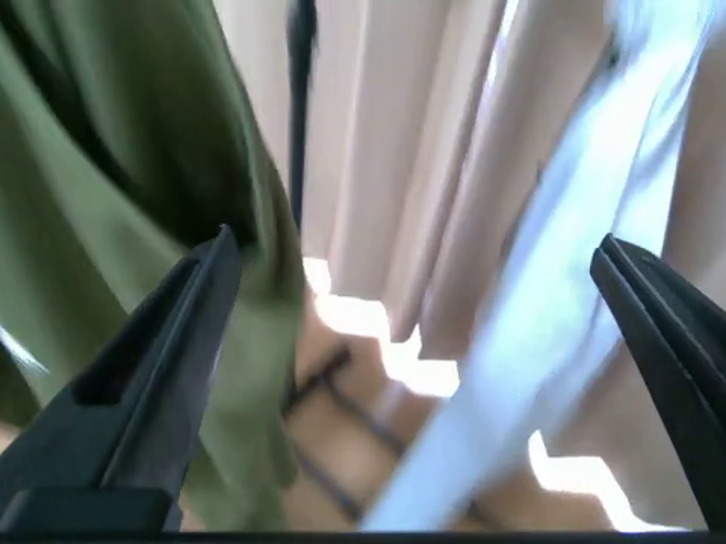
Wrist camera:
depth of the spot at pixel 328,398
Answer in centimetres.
104.9
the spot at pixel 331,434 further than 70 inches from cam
Nope
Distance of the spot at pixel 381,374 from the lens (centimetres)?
109.5
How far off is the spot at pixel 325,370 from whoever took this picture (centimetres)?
109.4
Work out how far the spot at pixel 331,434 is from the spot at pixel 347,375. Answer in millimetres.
137
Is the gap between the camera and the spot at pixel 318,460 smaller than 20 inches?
Nope
